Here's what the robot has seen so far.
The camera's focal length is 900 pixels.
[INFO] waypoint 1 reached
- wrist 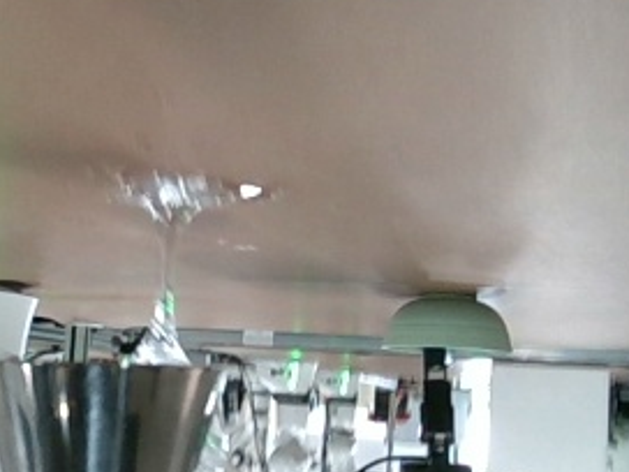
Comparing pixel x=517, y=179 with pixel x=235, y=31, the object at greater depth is pixel x=517, y=179.
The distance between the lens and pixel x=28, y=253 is 0.771 m.
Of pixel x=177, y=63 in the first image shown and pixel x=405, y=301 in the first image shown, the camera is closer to pixel x=177, y=63 in the first image shown.
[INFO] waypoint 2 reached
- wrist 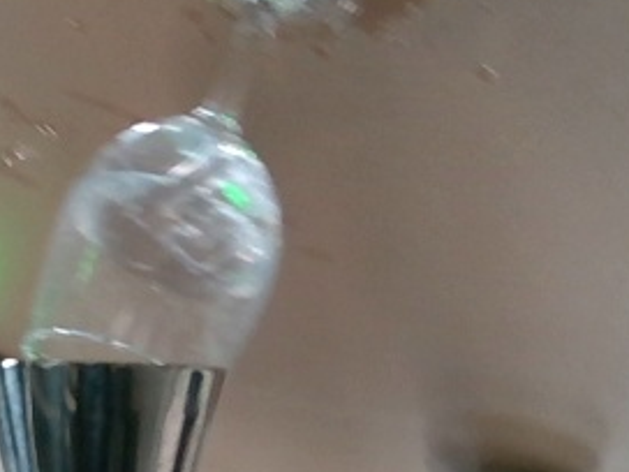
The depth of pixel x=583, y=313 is 0.541 m.
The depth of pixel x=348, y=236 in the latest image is 0.535 m.
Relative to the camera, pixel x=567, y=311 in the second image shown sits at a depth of 0.543 m.
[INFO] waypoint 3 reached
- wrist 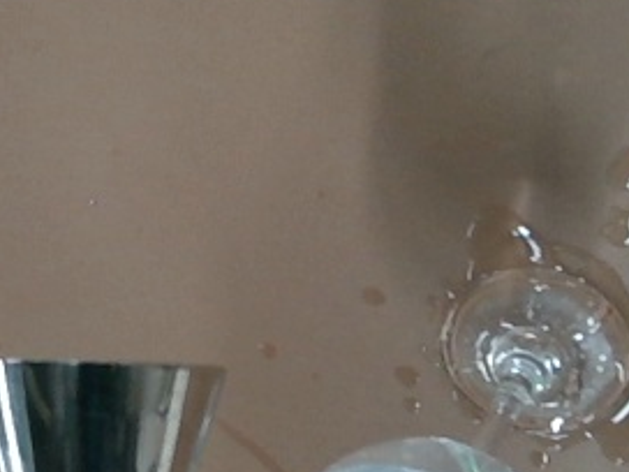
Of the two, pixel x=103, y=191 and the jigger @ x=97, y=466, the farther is pixel x=103, y=191.
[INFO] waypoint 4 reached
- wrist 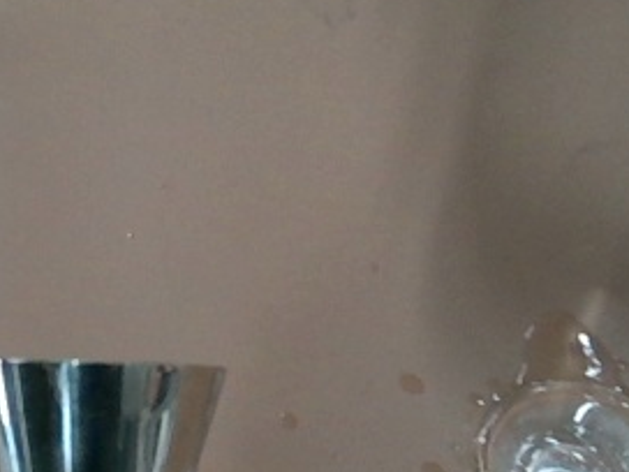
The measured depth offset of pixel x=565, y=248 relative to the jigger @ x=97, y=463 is 0.183 m.
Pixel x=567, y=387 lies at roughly 0.319 m from the camera.
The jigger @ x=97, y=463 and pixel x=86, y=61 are 0.286 m apart.
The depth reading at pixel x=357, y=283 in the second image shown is 0.574 m.
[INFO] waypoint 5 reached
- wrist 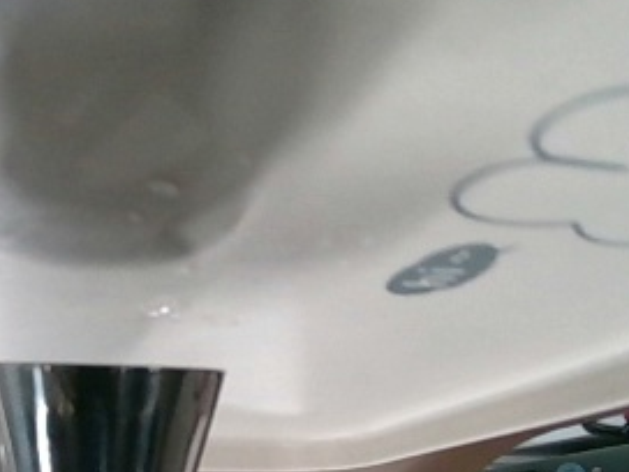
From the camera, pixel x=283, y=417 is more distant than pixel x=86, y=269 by 0.151 m.
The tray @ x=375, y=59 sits 0.103 m from the camera.
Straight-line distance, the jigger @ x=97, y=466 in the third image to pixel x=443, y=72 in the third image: 0.234 m.
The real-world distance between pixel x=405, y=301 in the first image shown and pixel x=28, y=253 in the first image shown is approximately 0.452 m.
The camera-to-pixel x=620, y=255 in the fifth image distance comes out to 0.172 m.
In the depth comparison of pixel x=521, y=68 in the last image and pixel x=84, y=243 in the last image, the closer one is pixel x=521, y=68 in the last image.
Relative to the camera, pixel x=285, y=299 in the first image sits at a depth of 1.115 m.
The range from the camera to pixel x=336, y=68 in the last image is 0.103 m.
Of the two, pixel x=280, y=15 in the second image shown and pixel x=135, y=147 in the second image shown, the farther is pixel x=280, y=15 in the second image shown.
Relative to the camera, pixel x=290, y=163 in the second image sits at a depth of 0.492 m.
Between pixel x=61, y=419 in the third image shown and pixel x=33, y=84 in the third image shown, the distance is 0.307 m.
